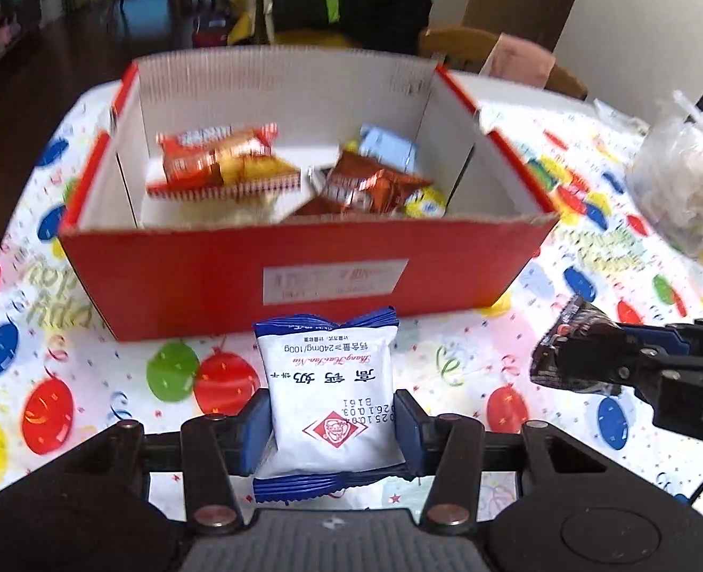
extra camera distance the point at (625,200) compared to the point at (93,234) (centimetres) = 32.5
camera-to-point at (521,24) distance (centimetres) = 197.7
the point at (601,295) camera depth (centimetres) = 34.6
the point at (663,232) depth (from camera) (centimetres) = 44.9
